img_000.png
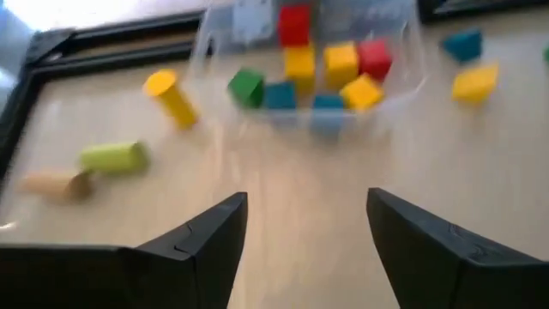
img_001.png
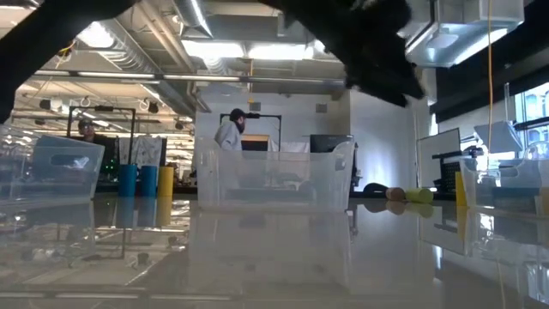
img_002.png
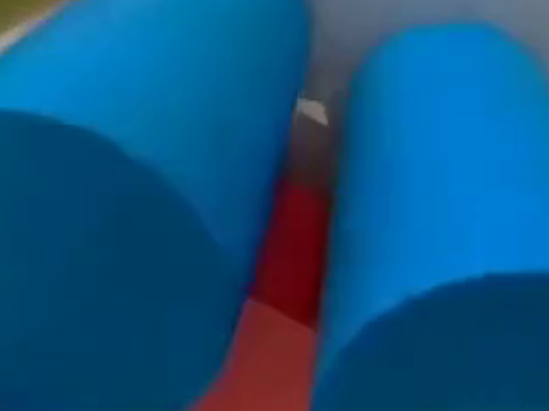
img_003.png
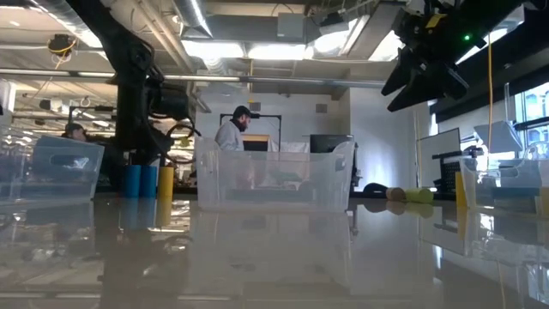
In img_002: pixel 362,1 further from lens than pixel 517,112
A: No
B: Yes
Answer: B
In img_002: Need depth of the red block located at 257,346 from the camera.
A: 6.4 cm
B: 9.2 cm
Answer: B
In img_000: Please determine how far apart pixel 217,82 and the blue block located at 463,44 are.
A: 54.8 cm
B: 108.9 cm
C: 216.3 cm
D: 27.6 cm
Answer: D
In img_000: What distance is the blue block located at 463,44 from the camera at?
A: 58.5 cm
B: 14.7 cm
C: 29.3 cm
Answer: C
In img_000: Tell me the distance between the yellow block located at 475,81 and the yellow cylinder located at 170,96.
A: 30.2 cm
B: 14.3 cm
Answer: A
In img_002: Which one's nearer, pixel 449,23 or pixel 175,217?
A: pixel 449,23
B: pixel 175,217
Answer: B
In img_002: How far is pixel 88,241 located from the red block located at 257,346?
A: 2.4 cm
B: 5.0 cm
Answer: B
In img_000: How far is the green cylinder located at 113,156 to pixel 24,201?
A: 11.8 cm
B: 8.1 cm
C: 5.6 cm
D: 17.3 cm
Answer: A
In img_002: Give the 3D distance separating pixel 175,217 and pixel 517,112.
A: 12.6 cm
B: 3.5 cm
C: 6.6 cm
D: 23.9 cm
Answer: B
